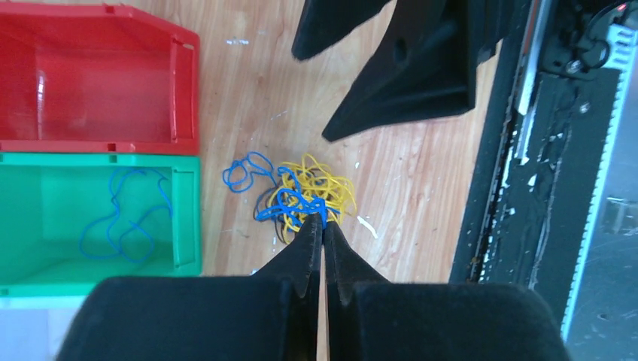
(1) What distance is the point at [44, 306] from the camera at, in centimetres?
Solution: about 27.1 cm
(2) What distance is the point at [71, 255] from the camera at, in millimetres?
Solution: about 342 mm
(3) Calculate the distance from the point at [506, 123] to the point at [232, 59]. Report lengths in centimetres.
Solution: about 32.8 cm
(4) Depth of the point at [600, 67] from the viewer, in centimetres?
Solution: about 37.8 cm
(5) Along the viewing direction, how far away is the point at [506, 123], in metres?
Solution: about 0.389 m
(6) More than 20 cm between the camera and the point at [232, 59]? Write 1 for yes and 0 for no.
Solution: 1
